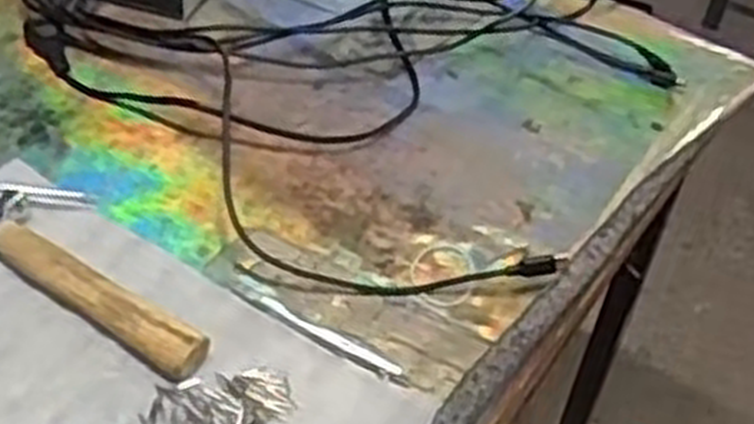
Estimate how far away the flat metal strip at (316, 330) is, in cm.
55.9
